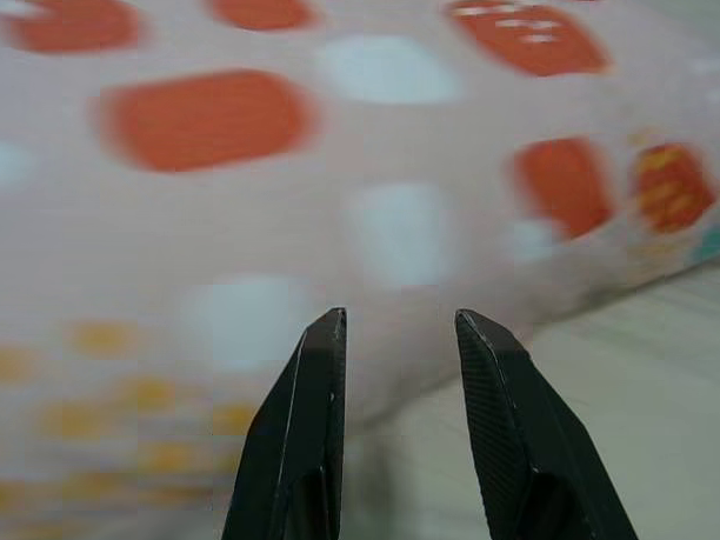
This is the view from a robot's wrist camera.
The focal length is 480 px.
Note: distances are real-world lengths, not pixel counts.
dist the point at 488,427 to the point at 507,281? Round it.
0.11 meters.
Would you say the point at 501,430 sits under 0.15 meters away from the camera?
Yes.
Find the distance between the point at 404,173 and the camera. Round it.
0.17 meters.
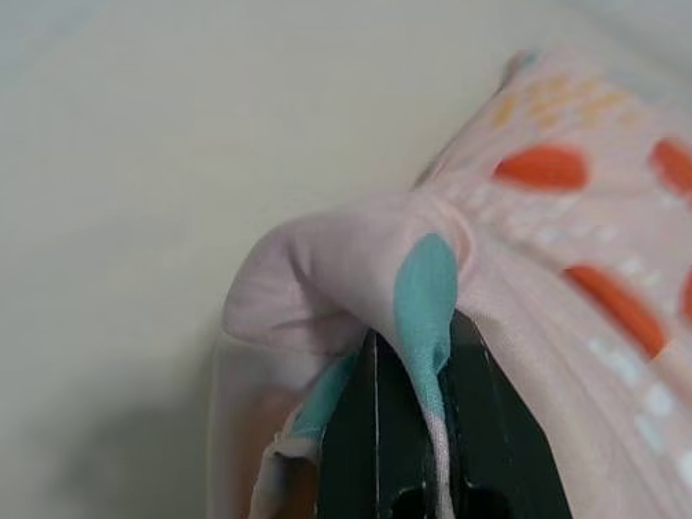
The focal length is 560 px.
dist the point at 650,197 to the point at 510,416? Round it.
0.34 meters.
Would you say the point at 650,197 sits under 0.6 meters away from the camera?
Yes.
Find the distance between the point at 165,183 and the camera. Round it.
0.36 meters.
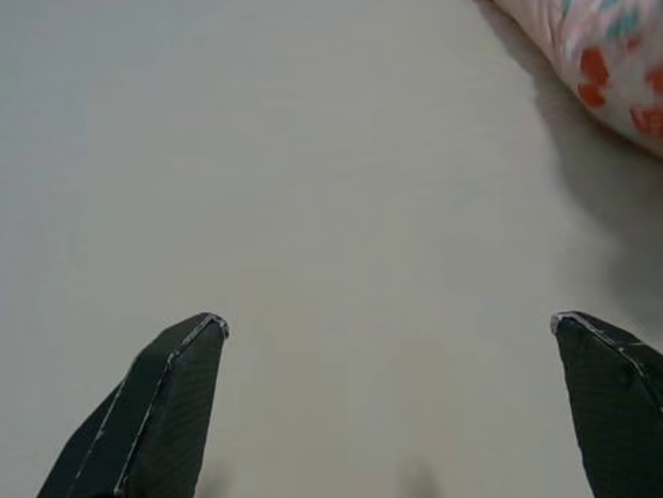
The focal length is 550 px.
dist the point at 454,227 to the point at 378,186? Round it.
0.06 meters.
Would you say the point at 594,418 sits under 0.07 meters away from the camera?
No.
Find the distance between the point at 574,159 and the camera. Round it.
0.36 meters.
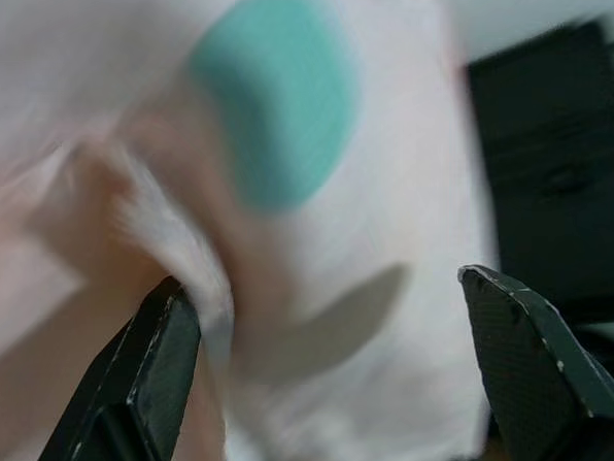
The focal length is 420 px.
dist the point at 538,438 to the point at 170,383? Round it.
0.07 meters.
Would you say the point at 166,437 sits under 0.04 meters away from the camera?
No.
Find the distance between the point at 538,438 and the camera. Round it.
0.08 meters.
